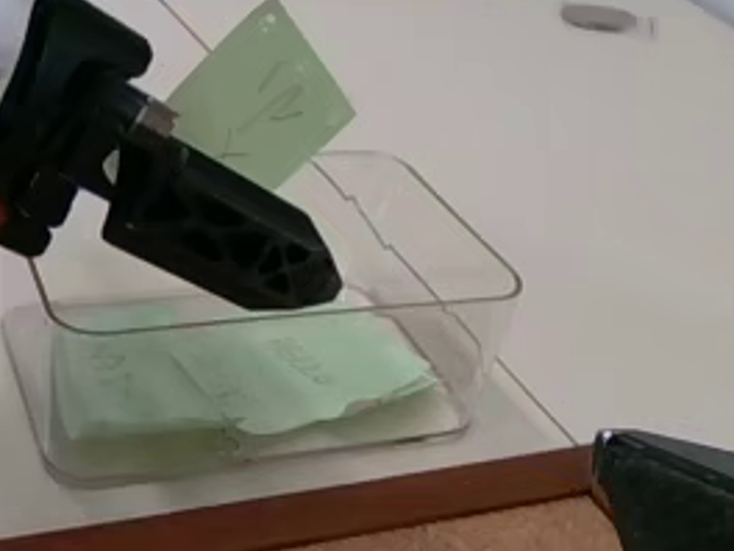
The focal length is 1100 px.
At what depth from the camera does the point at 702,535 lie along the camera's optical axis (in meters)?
0.089

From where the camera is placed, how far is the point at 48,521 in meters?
0.296

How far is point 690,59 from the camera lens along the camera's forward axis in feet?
2.557

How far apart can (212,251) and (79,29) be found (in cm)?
6.5

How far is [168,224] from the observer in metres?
0.271

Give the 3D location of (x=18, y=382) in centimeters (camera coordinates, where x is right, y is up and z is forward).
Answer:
(-11.6, -3.5, 35.1)

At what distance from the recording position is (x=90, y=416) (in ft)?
1.038

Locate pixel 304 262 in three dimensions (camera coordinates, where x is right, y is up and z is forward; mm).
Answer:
(-17, 3, 296)

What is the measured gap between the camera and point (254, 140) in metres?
0.348

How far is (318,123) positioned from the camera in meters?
0.362

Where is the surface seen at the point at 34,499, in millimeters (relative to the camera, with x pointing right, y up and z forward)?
(-96, -65, 304)

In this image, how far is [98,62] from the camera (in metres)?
0.258

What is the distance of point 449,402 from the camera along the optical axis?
1.231ft

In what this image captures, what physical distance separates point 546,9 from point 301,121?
512mm
